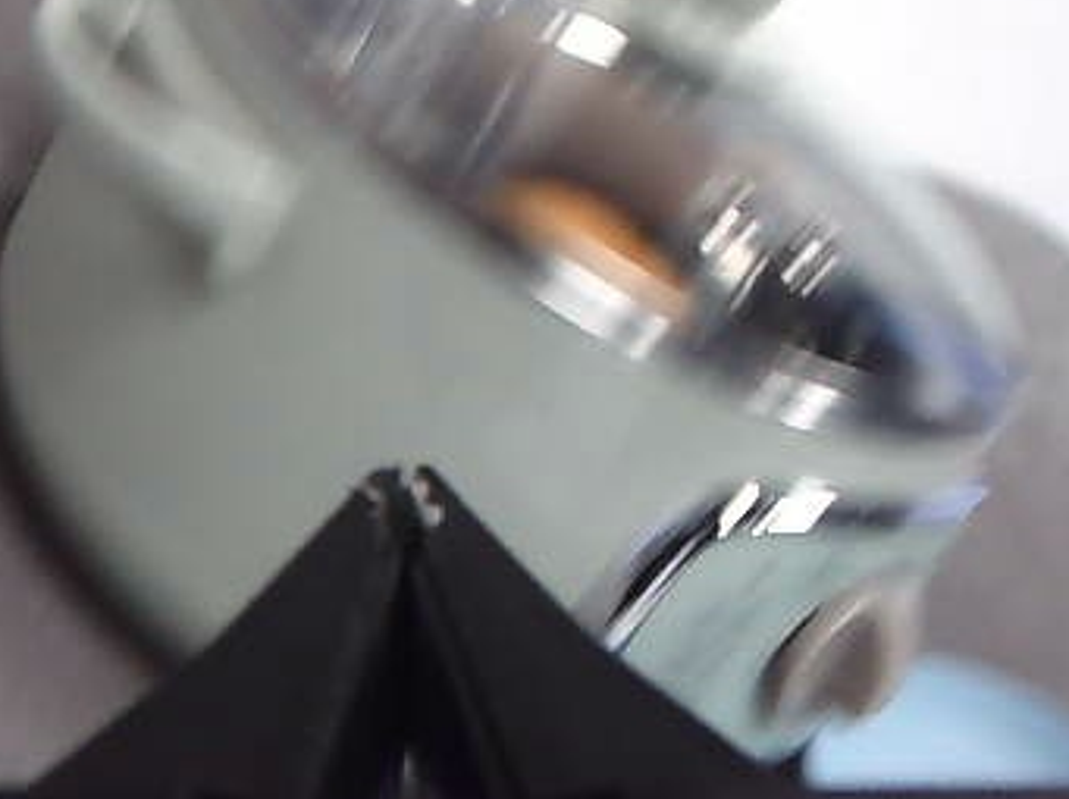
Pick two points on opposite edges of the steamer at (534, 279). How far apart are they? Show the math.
Physical size ≈ 25.2 cm
Edges: (29, 188), (1006, 365)
Size in pixels = √((1006 - 29)² + (365 - 188)²) = 993 px
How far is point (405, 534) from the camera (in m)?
0.114
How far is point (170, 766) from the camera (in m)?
0.080
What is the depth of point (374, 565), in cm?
10.8
